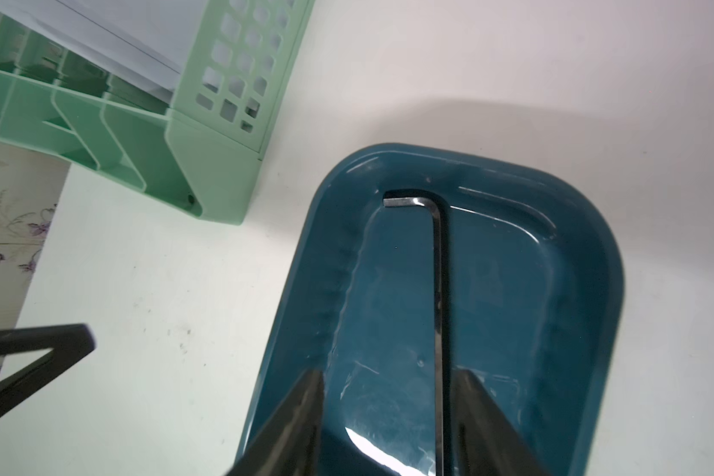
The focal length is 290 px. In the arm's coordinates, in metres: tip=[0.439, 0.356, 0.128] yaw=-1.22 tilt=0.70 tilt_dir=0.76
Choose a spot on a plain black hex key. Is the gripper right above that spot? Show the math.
Plain black hex key: at (439, 299)
Going straight down, the gripper lands at: (432, 328)
Offset right in the image ≈ 0.006 m
Offset up in the image ≈ 0.018 m
Image right, in the arm's axes = (cos(yaw), sin(yaw)) = (cos(-1.22), sin(-1.22)) = (0.344, -0.939)
Image up, in the arm's axes = (-sin(yaw), cos(yaw)) = (0.939, 0.344)
Move = offset right × image right + offset up × image up = 0.006 × (0.344, -0.939) + 0.018 × (0.939, 0.344) = (0.019, 0.001) m
New position = tip + move = (0.439, 0.356) + (0.019, 0.001) = (0.458, 0.357) m
Distance to move = √(0.019² + 0.001²) = 0.019 m
Lined up (within 0.02 m)? 0.019 < 0.02, so yes
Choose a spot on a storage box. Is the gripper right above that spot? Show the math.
Storage box: at (610, 277)
Going straight down, the gripper lands at: (432, 328)
Offset right in the image ≈ 0.087 m
Offset up in the image ≈ 0.033 m
Image right, in the arm's axes = (cos(yaw), sin(yaw)) = (cos(-1.22), sin(-1.22)) = (0.344, -0.939)
Image up, in the arm's axes = (-sin(yaw), cos(yaw)) = (0.939, 0.344)
Move = offset right × image right + offset up × image up = 0.087 × (0.344, -0.939) + 0.033 × (0.939, 0.344) = (0.061, -0.070) m
New position = tip + move = (0.439, 0.356) + (0.061, -0.070) = (0.500, 0.286) m
Distance to move = √(0.061² + (-0.070)²) = 0.093 m
Lined up (within 0.02 m)? 0.093 ≥ 0.02, so no
